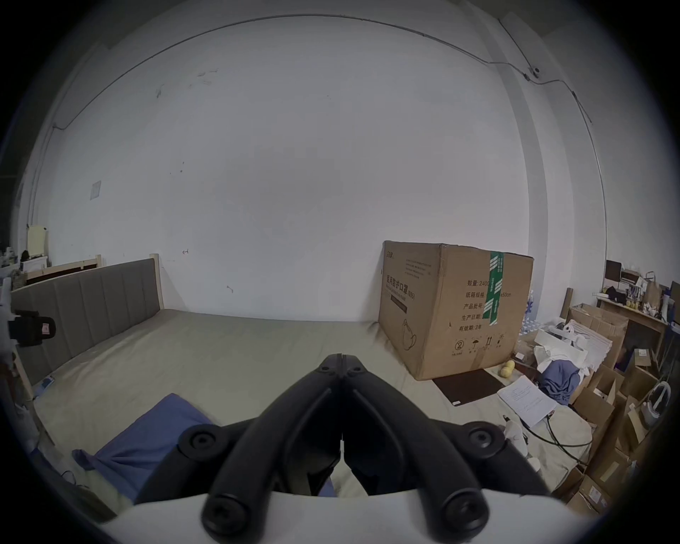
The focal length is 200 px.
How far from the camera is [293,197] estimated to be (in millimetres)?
1083

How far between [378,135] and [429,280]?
98.7 centimetres

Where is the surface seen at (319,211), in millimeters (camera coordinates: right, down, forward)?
(-115, -347, 1112)

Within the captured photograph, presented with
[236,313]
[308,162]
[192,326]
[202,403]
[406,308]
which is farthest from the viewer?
[236,313]

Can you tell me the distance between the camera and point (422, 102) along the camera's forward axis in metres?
1.030

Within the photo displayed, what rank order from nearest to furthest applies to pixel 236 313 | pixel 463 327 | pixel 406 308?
1. pixel 463 327
2. pixel 406 308
3. pixel 236 313

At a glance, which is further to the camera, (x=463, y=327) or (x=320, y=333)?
(x=320, y=333)

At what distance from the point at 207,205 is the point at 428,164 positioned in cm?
143.5

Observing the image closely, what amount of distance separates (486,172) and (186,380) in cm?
210.9

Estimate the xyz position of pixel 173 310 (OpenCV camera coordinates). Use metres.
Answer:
(-1.142, 0.258, 1.064)

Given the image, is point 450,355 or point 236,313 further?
point 236,313

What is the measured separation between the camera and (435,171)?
1.128m

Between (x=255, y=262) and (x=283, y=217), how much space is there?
0.306 m

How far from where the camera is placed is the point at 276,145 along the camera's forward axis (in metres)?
1.017

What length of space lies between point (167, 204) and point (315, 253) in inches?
43.10

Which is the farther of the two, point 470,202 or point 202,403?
point 470,202

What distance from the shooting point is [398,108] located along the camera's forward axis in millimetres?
1033

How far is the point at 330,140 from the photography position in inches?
41.15

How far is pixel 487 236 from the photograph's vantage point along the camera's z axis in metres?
1.242

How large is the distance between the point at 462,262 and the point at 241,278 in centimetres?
113.1

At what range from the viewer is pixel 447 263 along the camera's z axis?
22.69 inches

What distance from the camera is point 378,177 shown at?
3.639ft

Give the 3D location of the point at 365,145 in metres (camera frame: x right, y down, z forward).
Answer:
(0.158, -0.772, 1.067)
